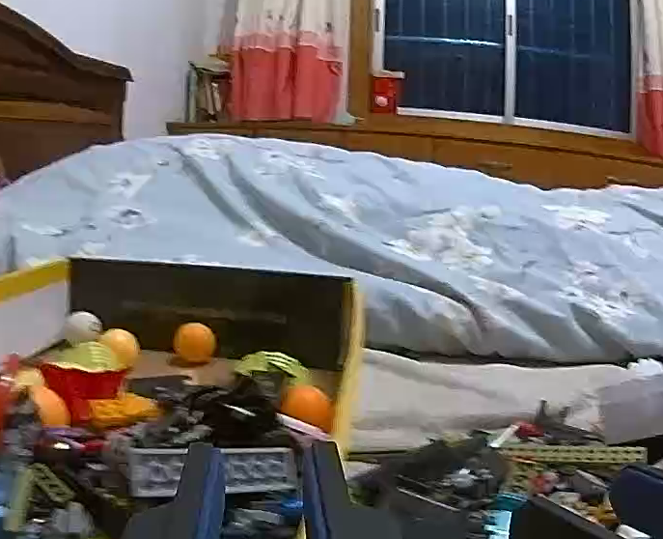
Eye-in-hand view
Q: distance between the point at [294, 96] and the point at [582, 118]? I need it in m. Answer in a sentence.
Measured in 3D, the distance from the point at [294, 96] to the point at [582, 118] is 1.455 m.

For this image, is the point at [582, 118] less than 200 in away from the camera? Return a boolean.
True

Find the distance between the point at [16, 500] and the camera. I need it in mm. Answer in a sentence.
The camera is separated from the point at [16, 500] by 197 mm.

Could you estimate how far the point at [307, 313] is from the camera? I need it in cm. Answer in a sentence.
The camera sees the point at [307, 313] at a depth of 58.4 cm.

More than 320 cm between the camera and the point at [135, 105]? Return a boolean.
False

